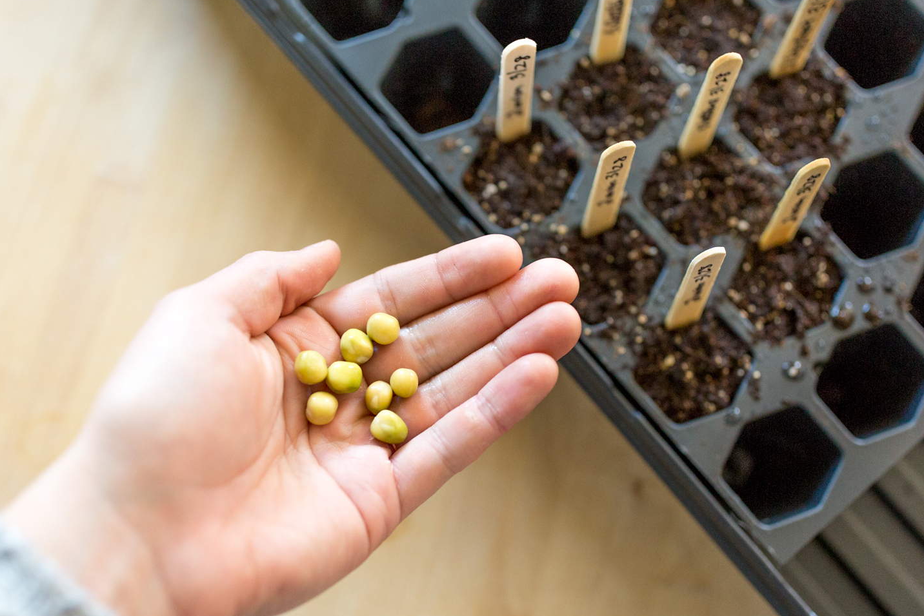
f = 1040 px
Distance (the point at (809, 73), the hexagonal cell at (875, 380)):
0.114 m
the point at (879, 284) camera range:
0.363 m
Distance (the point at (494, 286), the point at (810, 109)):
0.137 m
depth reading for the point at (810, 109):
0.374 m
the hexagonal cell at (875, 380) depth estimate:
0.381 m
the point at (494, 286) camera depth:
0.337 m
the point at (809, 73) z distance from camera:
0.376 m
